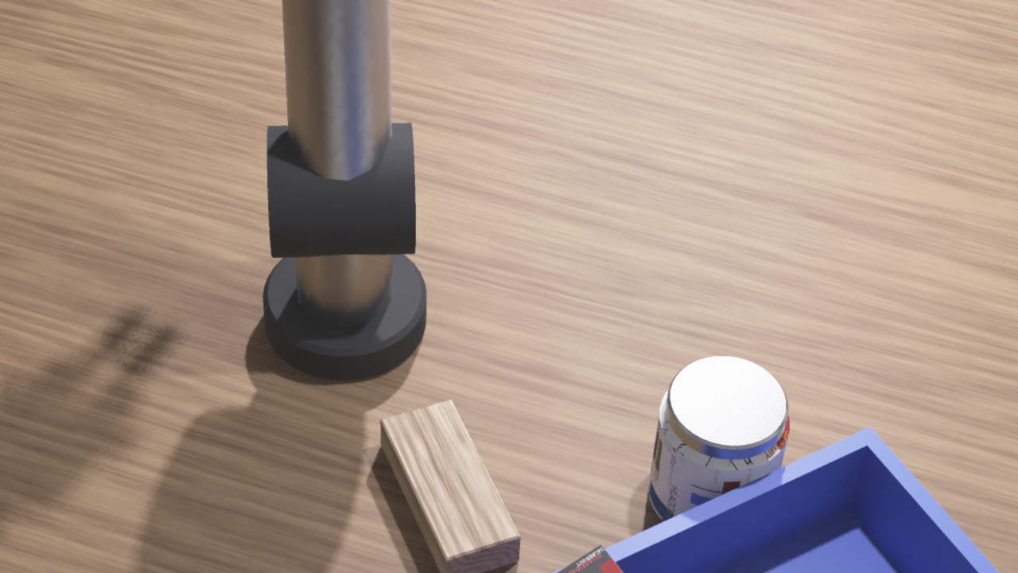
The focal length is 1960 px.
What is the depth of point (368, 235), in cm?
137.1
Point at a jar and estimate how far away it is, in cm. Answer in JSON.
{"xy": [716, 433], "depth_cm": 130.4}
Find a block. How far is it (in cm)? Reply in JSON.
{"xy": [449, 490], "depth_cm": 136.1}
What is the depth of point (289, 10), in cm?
130.0
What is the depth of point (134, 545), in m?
1.355
